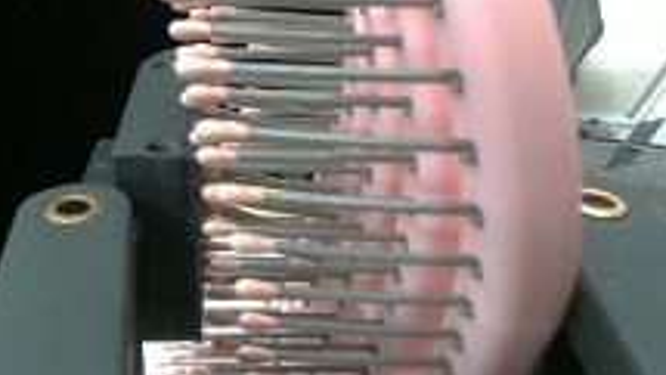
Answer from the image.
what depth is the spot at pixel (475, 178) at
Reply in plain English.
Around 6.4 cm.
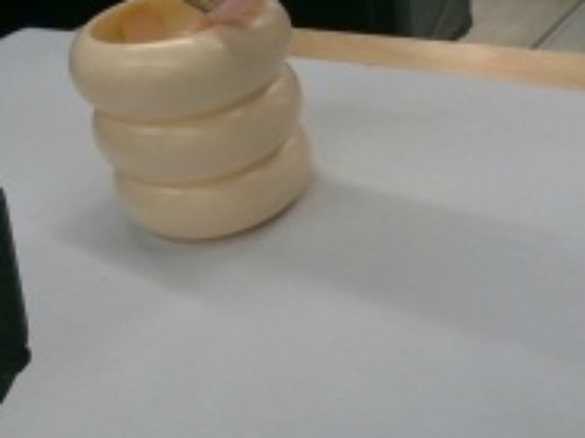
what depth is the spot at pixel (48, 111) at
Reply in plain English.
Around 50.2 cm.
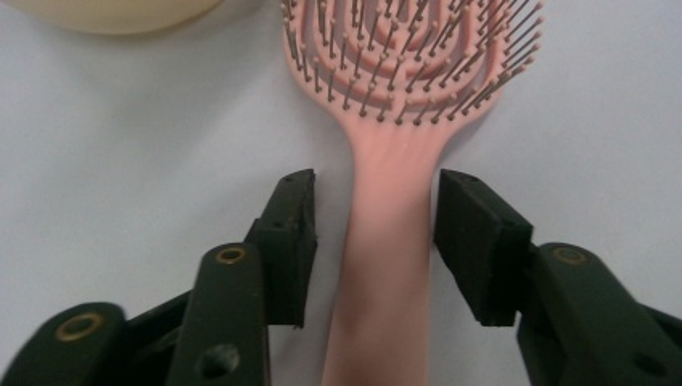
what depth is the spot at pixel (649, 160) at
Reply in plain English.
Around 11.5 cm.
